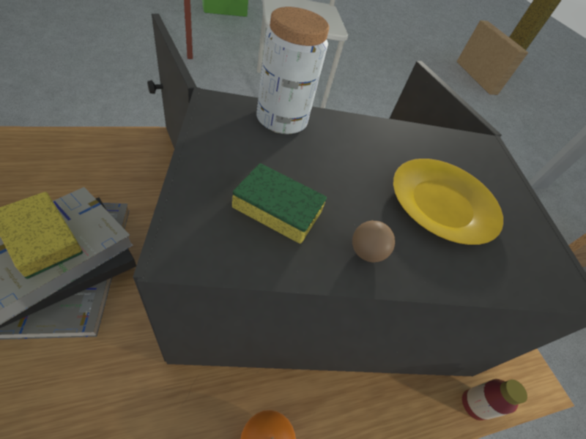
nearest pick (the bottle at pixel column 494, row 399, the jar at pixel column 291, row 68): the jar
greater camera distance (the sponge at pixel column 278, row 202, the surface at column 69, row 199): the surface at column 69, row 199
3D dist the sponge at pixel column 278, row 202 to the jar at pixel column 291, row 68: 16.2 centimeters
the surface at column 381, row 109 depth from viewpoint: 224.5 centimeters
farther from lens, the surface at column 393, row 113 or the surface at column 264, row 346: the surface at column 393, row 113
